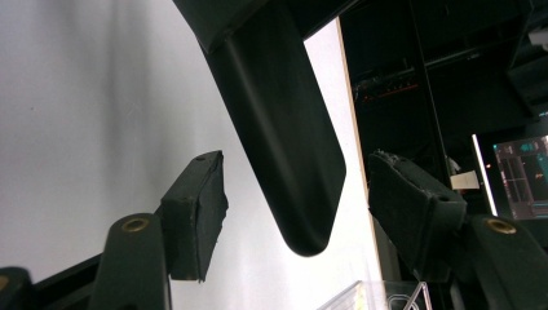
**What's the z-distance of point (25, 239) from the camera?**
Depth: 0.099 metres.

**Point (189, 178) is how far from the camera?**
Estimated at 0.077 metres.

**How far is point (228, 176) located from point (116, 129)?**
0.078 metres or so.

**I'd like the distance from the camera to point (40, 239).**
Depth: 0.103 metres.

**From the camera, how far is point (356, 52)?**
It's about 1.538 metres away.

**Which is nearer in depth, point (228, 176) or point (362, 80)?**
Point (228, 176), I think.

